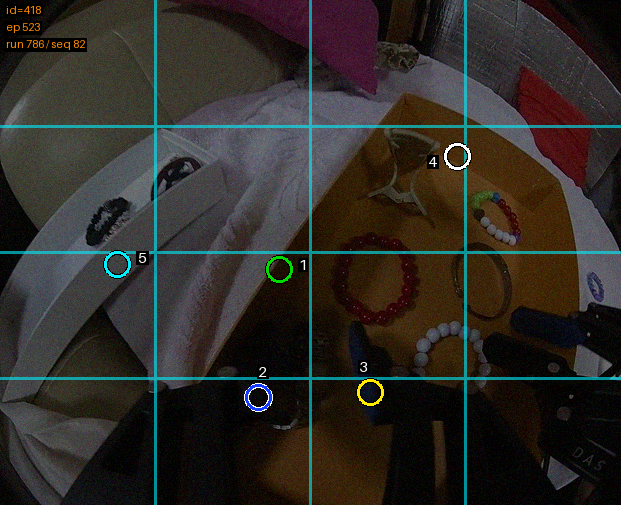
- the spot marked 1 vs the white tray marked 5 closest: The spot marked 1
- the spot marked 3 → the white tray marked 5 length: 0.193 m
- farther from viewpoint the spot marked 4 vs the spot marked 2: The spot marked 4
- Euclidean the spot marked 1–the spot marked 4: 0.218 m
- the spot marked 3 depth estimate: 0.074 m
